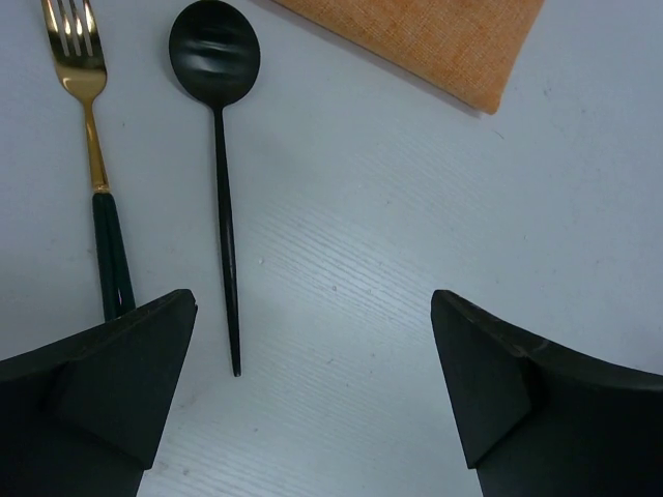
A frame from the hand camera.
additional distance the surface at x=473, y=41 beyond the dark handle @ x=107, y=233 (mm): 62
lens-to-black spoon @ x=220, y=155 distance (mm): 232
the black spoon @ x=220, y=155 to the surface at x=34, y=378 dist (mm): 181
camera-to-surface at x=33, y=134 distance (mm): 204
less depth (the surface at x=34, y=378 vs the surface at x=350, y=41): surface at x=34, y=378
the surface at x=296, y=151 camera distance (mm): 253
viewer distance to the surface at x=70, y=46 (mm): 207
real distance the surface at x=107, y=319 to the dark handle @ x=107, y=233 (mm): 44
